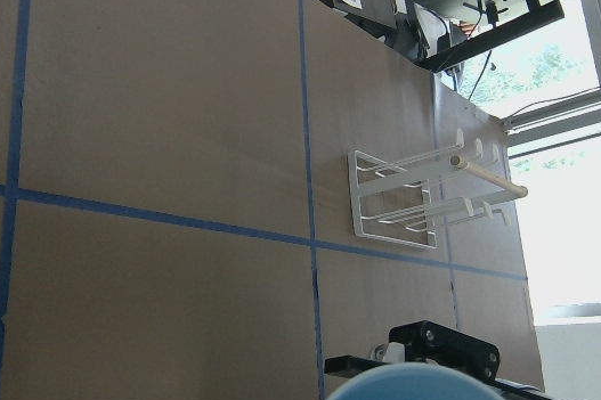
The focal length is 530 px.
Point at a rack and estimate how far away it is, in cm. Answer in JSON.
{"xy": [395, 209], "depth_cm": 88.6}
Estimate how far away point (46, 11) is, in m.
0.496
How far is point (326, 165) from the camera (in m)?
0.770
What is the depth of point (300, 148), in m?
0.734
